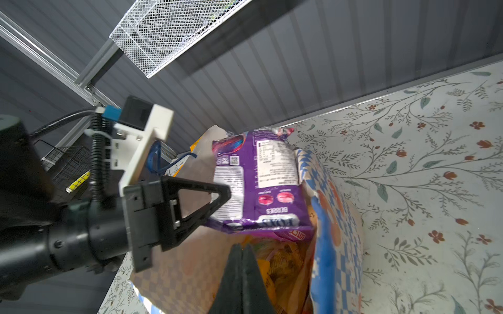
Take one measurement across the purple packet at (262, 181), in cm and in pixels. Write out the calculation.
Physical size ≈ 13.3 cm
Endpoints: (258, 235), (267, 127)
Size in pixels = sqrt((267 - 258)^2 + (235 - 127)^2) = 108 px
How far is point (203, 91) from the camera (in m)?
0.616
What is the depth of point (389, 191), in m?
0.335
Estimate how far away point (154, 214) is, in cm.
14.7
